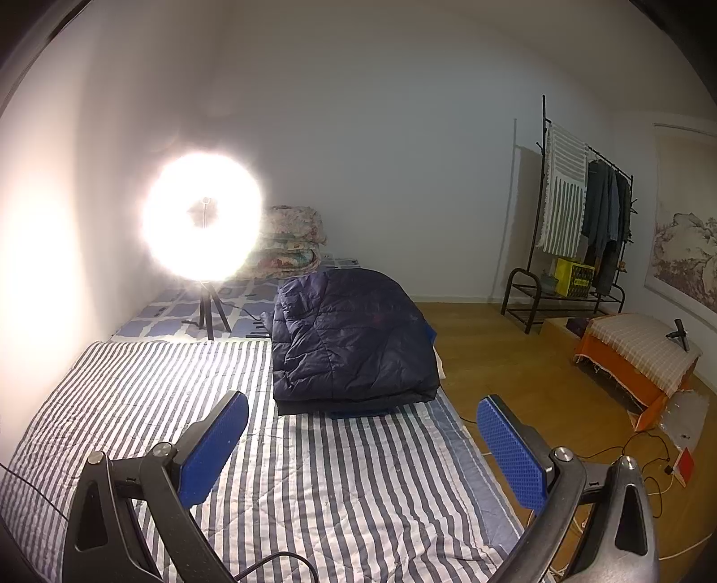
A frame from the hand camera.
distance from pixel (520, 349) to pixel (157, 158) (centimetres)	215.0
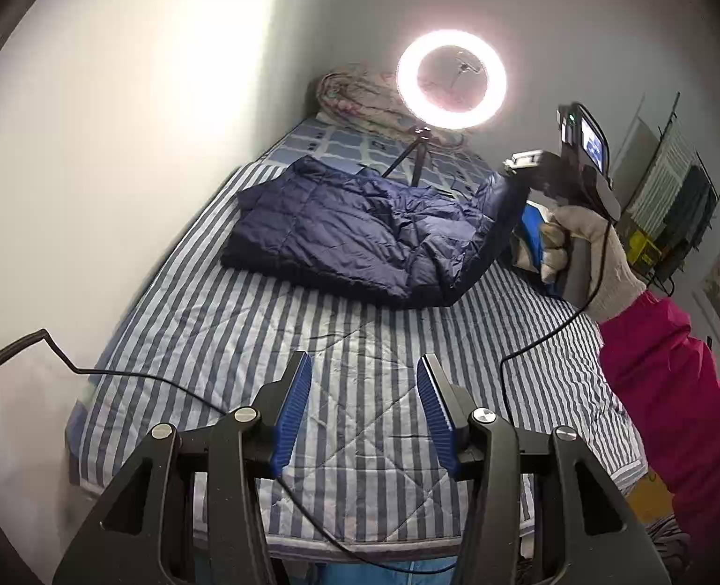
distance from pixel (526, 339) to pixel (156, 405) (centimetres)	55.6
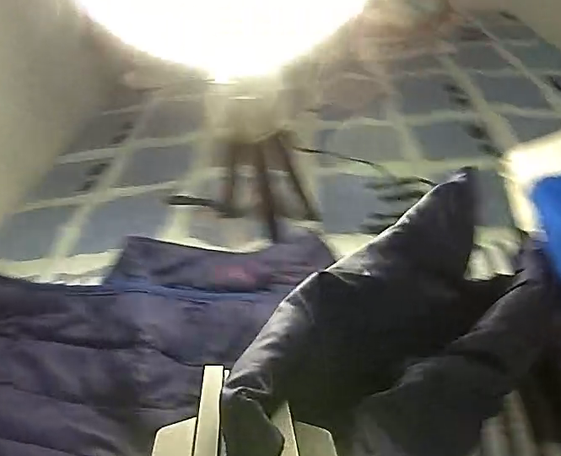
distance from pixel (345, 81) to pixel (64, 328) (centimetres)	66.8
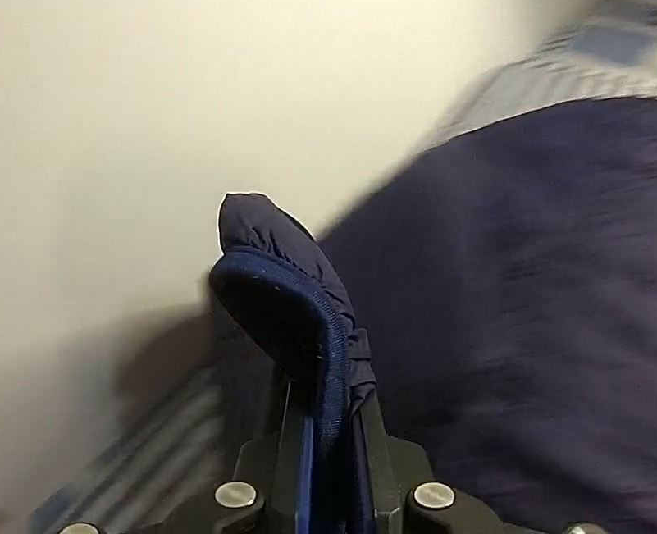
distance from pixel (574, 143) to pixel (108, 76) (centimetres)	31.7
